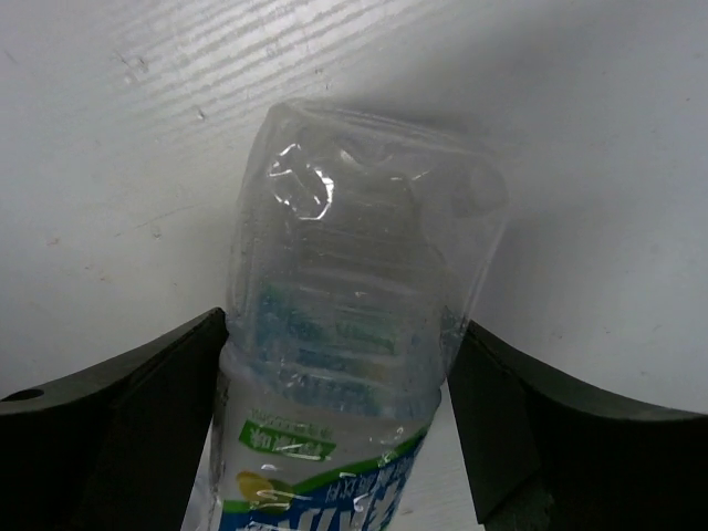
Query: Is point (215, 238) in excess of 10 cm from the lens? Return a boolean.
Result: True
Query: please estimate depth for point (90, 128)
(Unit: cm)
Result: 14.3 cm
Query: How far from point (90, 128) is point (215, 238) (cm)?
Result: 5.4 cm
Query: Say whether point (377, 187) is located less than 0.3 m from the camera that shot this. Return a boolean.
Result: True
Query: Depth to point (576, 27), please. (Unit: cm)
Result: 12.8 cm
